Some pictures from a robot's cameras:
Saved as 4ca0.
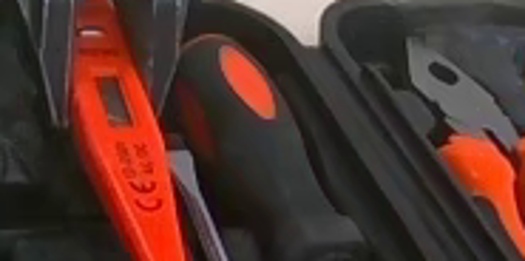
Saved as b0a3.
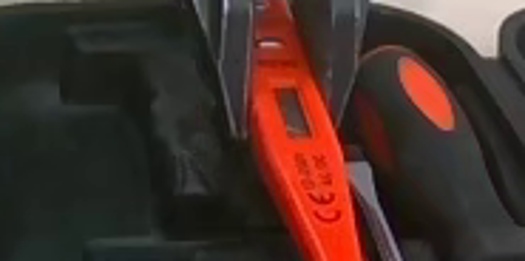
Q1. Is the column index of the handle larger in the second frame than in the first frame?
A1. yes

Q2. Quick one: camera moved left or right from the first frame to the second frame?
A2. left

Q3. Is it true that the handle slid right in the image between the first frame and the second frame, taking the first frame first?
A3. yes

